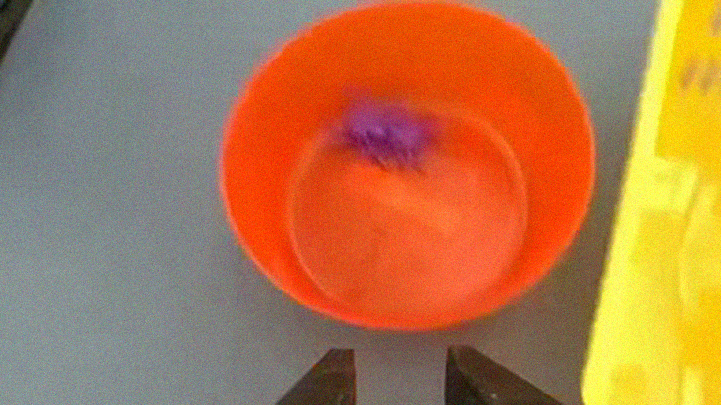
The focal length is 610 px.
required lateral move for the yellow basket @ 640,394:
right
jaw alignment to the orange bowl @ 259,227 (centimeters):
3.8 left, 0.1 up
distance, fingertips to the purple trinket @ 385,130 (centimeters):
14.9
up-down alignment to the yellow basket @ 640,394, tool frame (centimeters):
4.8 down
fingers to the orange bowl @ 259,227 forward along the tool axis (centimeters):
10.5
